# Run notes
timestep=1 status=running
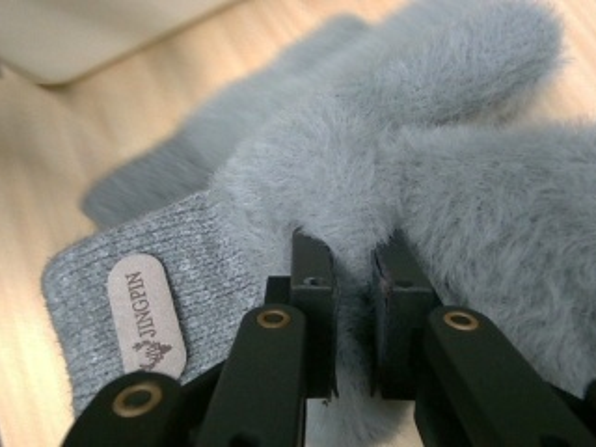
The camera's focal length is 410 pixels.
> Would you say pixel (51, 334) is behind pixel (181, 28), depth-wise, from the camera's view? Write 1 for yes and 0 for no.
0
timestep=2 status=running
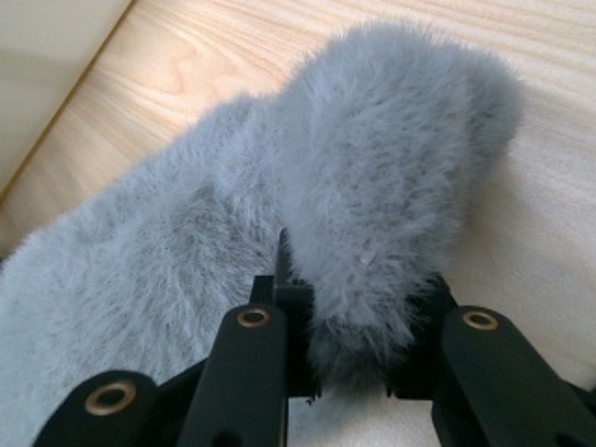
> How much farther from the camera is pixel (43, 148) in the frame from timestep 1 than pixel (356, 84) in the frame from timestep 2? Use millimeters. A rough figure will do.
148 mm
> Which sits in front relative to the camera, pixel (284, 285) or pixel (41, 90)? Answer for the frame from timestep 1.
Pixel (284, 285)
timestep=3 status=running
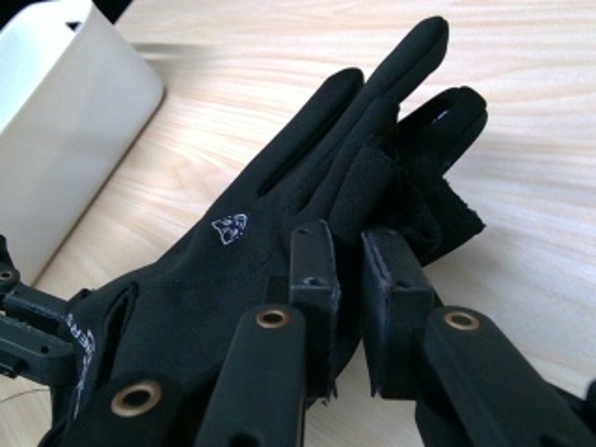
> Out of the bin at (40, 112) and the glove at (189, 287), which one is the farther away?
The bin
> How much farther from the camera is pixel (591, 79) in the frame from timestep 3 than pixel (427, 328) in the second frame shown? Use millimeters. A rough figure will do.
124 mm
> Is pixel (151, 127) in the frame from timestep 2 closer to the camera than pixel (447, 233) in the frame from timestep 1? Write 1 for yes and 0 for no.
0
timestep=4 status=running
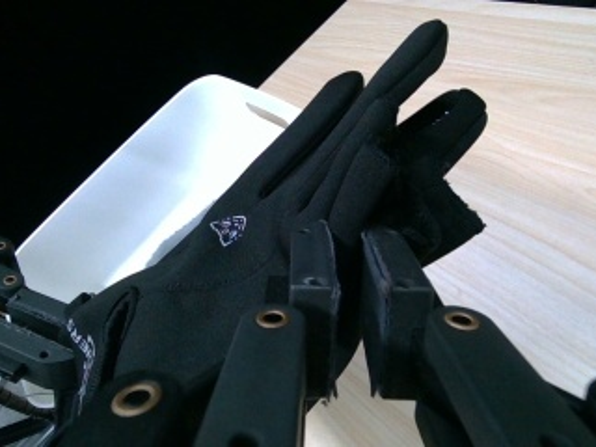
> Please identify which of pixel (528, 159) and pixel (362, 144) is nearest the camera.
Pixel (362, 144)
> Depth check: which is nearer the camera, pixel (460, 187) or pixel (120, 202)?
Pixel (460, 187)
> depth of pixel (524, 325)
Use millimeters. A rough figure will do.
Approximately 250 mm
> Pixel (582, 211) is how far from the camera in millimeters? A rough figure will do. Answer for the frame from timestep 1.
Approximately 96 mm
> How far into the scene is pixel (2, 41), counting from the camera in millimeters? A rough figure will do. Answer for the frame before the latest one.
Approximately 435 mm
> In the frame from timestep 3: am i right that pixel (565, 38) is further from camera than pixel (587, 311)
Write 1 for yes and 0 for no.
1
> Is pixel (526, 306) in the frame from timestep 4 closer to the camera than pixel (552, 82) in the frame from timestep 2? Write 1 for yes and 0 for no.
0
